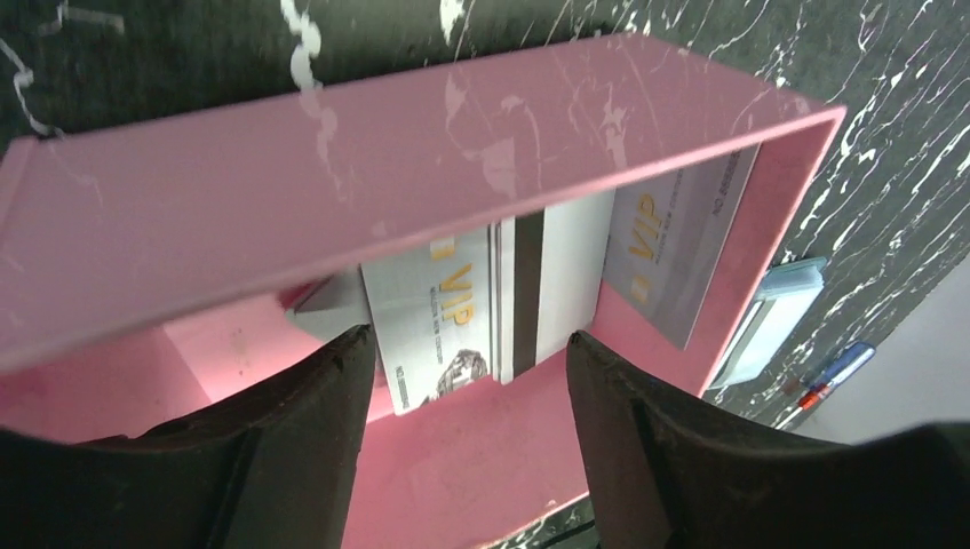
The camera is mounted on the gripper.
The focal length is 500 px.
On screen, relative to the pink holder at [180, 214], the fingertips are lower.
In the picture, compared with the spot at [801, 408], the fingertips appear higher.
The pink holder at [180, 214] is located 3.4 inches from the end effector's fingertips.
